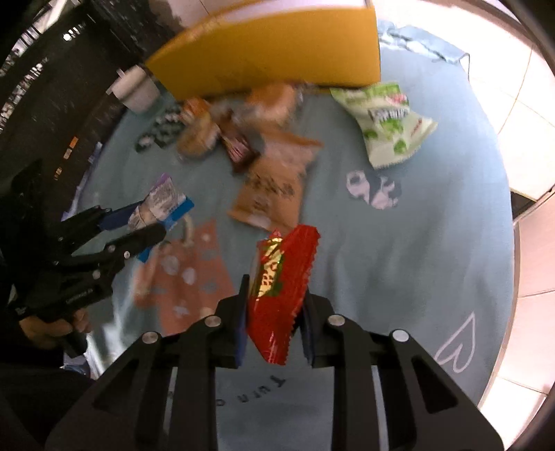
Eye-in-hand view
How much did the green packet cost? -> Can't tell from the photo
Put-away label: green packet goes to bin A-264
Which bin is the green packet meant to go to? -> Bin A-264
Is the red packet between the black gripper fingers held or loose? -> It is being held between the gripper's fingers.
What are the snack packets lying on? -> A blue-grey cloth
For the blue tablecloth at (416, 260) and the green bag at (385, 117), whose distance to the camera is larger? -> the green bag
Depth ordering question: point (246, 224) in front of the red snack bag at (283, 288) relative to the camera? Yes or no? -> no
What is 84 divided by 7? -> 84 divided by 7 is 12.
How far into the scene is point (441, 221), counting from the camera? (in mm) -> around 138 millimeters
